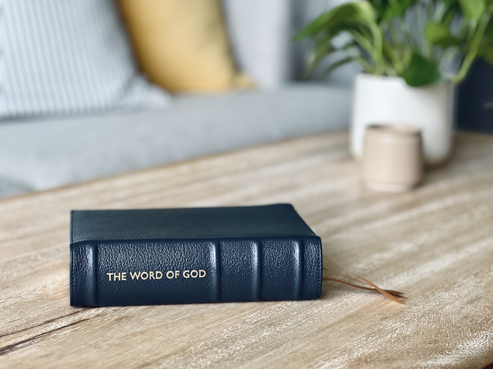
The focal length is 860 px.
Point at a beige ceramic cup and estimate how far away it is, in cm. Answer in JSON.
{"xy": [392, 157], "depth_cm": 113.1}
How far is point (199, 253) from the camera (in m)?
0.813
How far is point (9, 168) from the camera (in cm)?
128.5
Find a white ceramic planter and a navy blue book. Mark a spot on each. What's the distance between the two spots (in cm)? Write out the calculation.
White ceramic planter: at (404, 112), depth ≈ 122.4 cm
Navy blue book: at (192, 255), depth ≈ 81.2 cm
Difference across the image ≈ 32.3 cm
Depth difference = 122.4 − 81.2 = 41.2 cm
Straight-line distance = √(difference across the image² + depth difference²) = √(32.3² + 41.2²) = 52.4 cm
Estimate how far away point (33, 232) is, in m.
0.973
